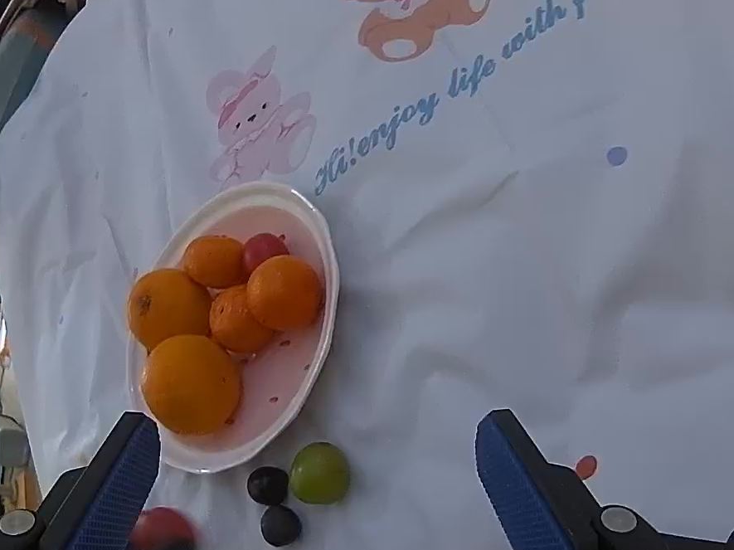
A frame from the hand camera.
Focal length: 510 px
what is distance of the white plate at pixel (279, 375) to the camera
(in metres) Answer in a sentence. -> Seen from the camera, the white plate at pixel (279, 375) lies at a depth of 0.311 metres.
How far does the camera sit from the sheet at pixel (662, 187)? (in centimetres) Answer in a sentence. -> Along the camera's viewing axis, the sheet at pixel (662, 187) is 18.0 centimetres out.
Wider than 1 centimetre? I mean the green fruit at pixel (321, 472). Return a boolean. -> True
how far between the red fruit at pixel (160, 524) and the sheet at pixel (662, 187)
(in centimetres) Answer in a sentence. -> The actual distance between the red fruit at pixel (160, 524) and the sheet at pixel (662, 187) is close to 27.1 centimetres.
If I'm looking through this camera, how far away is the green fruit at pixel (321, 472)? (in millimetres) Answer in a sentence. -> The green fruit at pixel (321, 472) appears at a camera distance of 246 millimetres.
